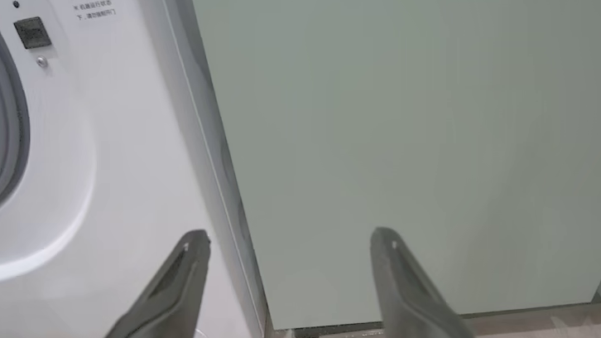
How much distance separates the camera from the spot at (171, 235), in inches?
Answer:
Somewhere near 17.0 inches.
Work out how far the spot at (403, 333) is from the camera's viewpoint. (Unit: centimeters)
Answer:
8.2 centimeters or so.
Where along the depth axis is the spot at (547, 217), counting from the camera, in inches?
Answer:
Roughly 17.7 inches from the viewpoint.
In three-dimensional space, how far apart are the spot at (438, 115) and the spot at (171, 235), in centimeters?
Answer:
Estimated: 29.7 centimeters.
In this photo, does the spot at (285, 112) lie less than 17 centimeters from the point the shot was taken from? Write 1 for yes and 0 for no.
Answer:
0
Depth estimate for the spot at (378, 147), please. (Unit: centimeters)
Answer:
Looks like 39.8 centimeters.
